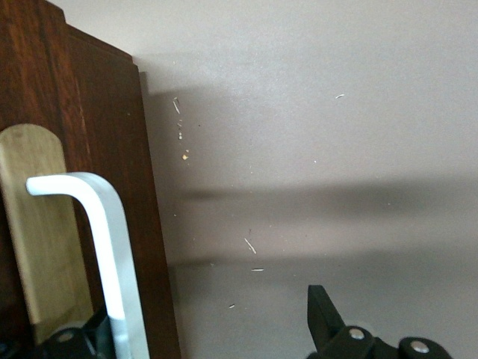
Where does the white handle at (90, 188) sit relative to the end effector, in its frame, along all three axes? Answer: Left 4.9 centimeters; up 6.4 centimeters; back 4.6 centimeters
